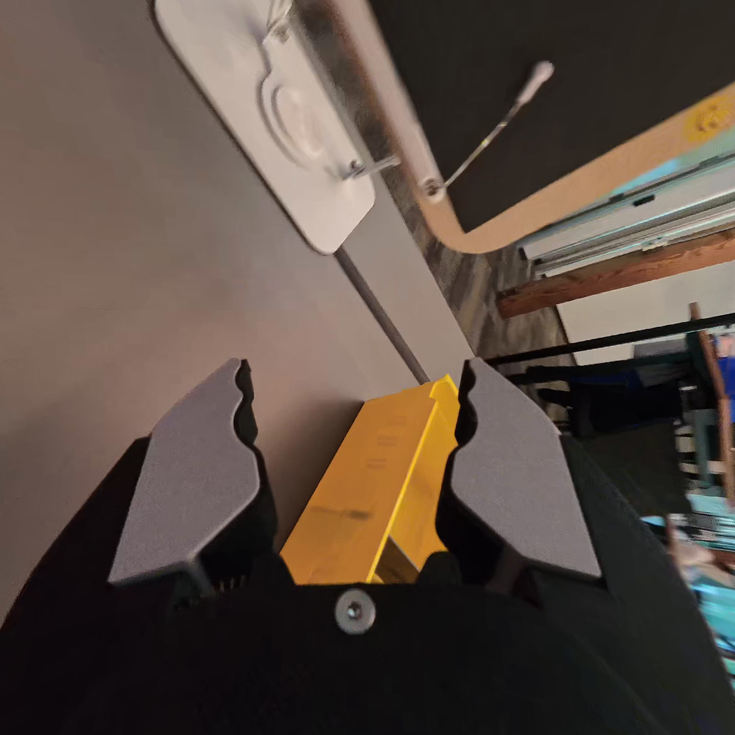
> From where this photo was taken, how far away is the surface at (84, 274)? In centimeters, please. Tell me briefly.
It's about 20 centimeters away.
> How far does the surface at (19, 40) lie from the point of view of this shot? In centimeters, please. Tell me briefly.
The surface at (19, 40) sits about 19 centimeters away.
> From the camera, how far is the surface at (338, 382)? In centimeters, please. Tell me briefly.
It's roughly 35 centimeters from the lens.
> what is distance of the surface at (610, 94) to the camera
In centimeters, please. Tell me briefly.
23 centimeters.
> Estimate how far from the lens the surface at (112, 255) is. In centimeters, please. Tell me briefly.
I'd estimate 21 centimeters.
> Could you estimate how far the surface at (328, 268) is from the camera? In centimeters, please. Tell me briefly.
Somewhere near 36 centimeters.
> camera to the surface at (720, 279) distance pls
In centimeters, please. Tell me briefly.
399 centimeters.
